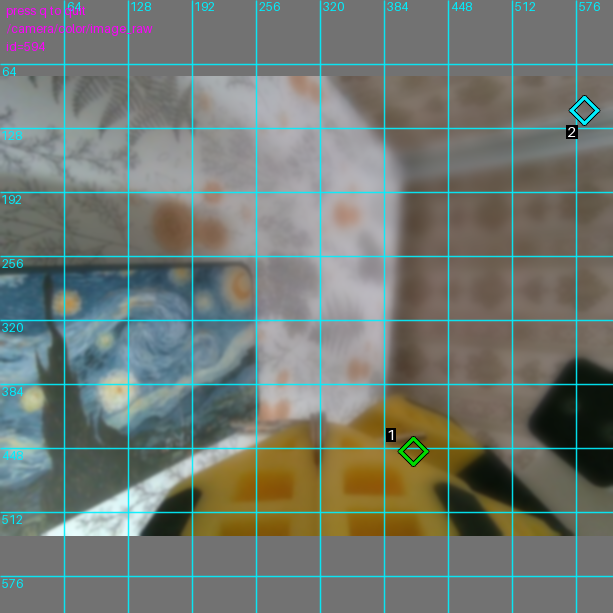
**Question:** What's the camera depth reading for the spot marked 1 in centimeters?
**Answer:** 14.4

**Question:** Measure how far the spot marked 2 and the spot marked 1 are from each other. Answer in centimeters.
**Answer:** 68.6

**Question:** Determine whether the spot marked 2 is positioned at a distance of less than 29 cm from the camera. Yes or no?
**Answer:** no

